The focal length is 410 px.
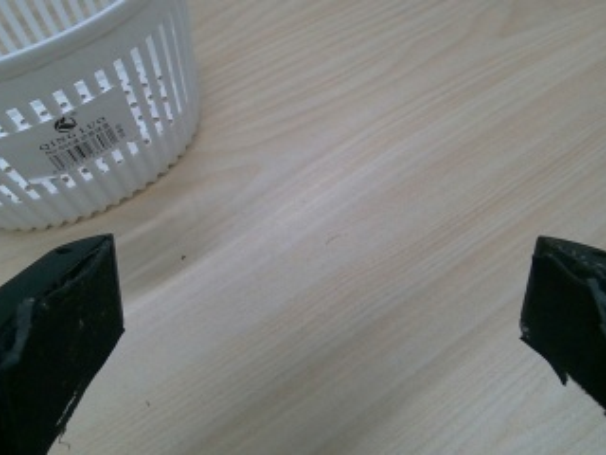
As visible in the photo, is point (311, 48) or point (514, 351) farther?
point (311, 48)

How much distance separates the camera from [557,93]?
0.879ft

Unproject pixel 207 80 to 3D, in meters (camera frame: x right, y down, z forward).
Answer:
(-0.061, -0.094, 0.260)

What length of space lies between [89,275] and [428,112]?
0.750ft

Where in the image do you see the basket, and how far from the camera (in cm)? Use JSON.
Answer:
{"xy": [61, 143], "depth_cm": 15.5}

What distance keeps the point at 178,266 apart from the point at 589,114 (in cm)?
26.2

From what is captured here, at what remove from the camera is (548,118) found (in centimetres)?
25.8

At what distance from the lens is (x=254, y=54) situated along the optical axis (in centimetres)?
27.3

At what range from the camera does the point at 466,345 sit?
0.623ft

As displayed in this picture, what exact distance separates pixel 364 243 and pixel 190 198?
0.095 m

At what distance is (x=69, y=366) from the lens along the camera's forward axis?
6.9cm

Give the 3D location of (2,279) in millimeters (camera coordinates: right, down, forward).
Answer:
(-146, 25, 191)

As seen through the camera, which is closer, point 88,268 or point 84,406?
point 88,268

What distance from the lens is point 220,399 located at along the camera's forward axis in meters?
0.173

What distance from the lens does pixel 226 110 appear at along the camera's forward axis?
0.815 ft

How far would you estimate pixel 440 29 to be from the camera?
29.3 cm

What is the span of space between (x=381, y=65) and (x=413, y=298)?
0.521 ft

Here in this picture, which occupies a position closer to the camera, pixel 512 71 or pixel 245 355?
pixel 245 355
